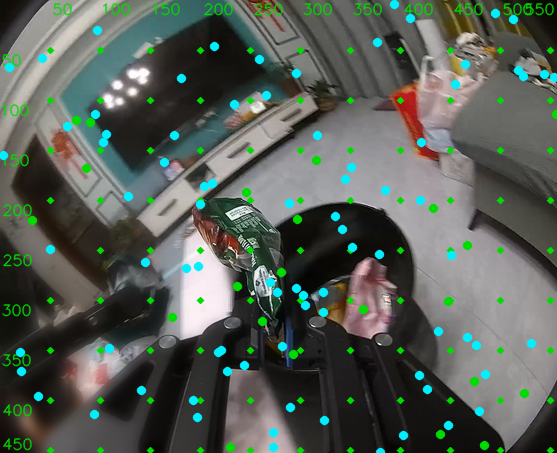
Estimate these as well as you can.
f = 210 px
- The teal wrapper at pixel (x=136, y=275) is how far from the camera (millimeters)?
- about 114 mm
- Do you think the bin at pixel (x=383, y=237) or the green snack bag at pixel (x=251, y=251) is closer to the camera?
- the green snack bag
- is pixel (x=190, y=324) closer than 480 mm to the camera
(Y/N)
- Y
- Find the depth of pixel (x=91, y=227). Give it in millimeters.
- about 2656 mm
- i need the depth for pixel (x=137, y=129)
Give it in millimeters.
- about 1608 mm
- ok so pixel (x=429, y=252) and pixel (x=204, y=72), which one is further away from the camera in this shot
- pixel (x=204, y=72)
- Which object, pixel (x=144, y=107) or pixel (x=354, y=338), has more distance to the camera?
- pixel (x=144, y=107)
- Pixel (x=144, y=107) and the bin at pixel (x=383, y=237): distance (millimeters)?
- about 2232 mm
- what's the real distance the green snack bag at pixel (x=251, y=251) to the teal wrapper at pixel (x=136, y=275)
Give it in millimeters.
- about 80 mm
